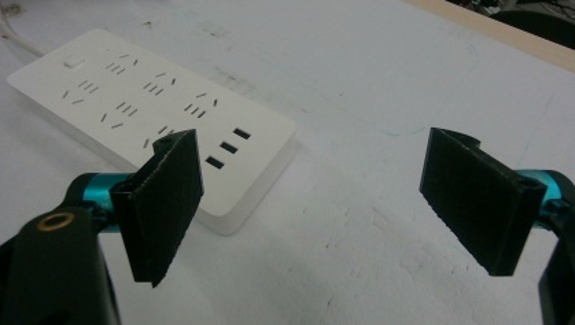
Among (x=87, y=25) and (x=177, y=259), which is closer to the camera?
(x=177, y=259)

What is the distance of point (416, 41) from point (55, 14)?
0.40m

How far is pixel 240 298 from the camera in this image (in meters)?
0.17

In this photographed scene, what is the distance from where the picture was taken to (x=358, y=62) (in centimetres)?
29.2

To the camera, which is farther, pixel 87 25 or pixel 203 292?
pixel 87 25

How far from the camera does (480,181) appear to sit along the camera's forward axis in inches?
3.24

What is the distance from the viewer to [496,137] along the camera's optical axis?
24.0 centimetres

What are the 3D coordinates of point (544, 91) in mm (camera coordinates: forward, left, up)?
(274, -237, 66)

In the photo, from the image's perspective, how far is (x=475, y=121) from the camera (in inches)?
9.86

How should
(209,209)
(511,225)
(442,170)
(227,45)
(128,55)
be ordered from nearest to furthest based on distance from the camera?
(511,225), (442,170), (209,209), (128,55), (227,45)

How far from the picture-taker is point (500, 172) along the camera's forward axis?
7.7 centimetres

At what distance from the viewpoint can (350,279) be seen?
0.576 feet

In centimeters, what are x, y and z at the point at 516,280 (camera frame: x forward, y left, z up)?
(17.7, -13.7, -7.1)

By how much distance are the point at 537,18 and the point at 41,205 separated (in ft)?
3.63

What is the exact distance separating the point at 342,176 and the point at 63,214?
174mm

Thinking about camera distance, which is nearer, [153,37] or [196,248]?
[196,248]

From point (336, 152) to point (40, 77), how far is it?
23.5 centimetres

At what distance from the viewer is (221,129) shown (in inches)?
7.91

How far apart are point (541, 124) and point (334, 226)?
0.677 ft

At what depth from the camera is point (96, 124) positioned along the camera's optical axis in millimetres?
203

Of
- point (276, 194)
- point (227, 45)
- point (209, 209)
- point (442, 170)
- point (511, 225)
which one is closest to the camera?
point (511, 225)

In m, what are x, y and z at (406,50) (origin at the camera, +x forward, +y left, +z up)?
(0.305, -0.123, 0.116)

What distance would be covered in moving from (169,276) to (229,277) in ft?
0.12
